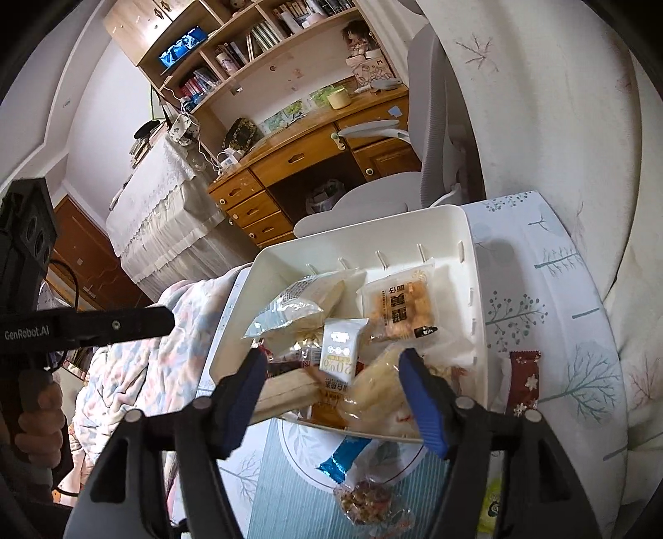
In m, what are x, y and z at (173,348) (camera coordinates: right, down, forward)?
(-0.578, 0.229, 0.773)

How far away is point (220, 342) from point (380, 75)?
4.558ft

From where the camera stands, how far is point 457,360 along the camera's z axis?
241 millimetres

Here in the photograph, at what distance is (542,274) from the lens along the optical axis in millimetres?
234

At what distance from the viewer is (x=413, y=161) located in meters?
0.990

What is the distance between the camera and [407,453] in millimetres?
209

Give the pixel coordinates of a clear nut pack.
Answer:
(369,504)

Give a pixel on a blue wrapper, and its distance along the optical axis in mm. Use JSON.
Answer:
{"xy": [344, 456], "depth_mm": 201}

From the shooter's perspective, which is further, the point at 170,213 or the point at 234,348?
the point at 170,213

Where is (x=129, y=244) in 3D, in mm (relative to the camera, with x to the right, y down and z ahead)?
(-1788, -365, 1681)

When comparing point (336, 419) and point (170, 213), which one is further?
point (170, 213)

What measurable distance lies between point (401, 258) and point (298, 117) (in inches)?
54.22

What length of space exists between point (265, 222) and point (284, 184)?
0.252 metres

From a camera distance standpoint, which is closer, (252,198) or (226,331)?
(226,331)

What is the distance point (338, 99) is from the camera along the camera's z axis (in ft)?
2.957

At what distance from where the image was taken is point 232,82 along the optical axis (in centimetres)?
102.3

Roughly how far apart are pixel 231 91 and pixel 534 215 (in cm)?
174.8

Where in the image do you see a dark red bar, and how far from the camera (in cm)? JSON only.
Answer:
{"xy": [524, 384], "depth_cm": 17.7}

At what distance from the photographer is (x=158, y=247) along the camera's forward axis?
60.33 inches

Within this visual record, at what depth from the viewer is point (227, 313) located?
512 millimetres
